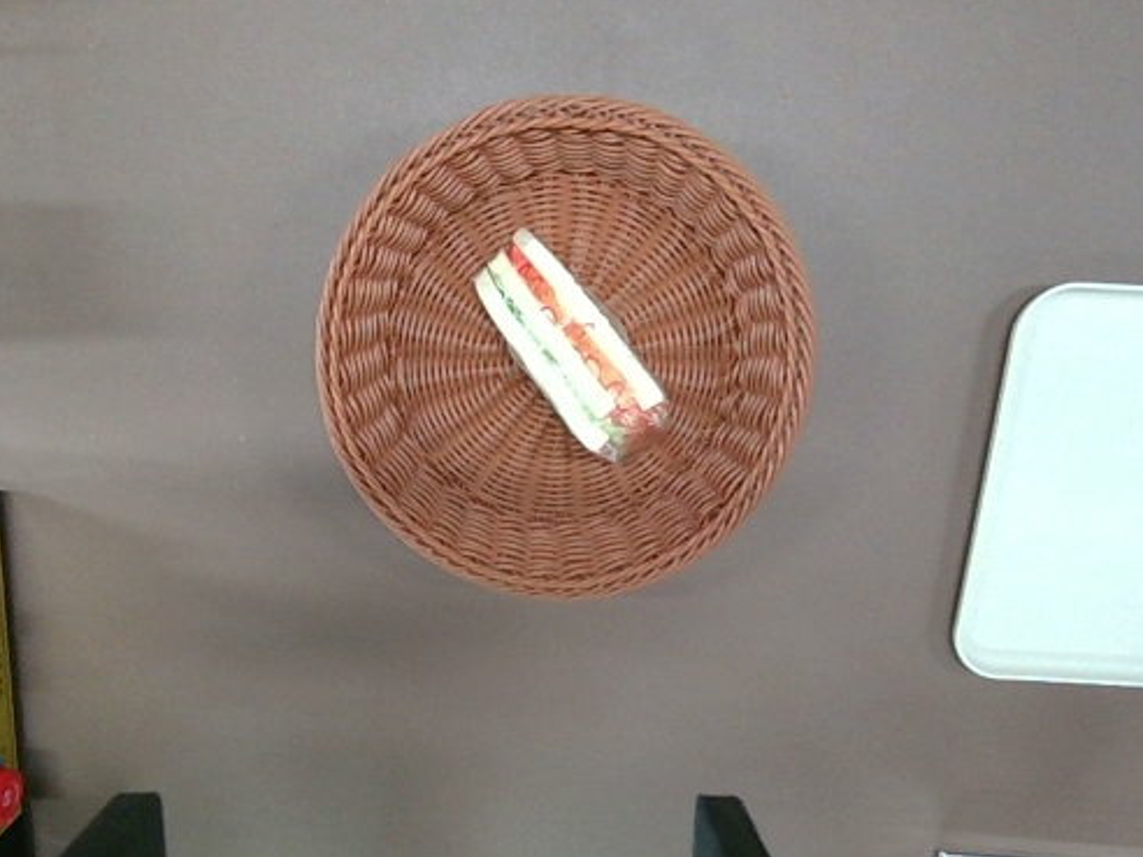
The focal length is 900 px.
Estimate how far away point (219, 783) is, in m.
0.690
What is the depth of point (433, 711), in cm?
66.3
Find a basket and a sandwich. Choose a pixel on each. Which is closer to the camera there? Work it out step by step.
Basket: at (377, 416), depth ≈ 57.5 cm
Sandwich: at (568, 344), depth ≈ 49.0 cm
Depths: 49.0 < 57.5
Closer to the camera: sandwich
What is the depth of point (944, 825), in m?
0.666
